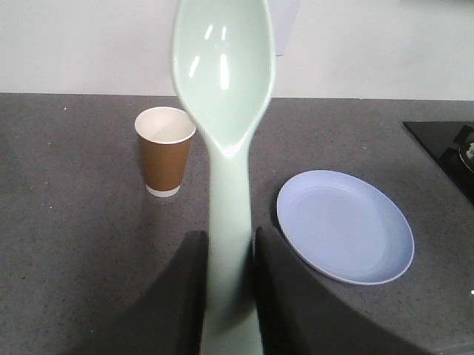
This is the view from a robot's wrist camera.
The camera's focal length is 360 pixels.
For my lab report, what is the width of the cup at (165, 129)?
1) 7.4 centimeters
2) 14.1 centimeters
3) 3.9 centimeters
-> 1
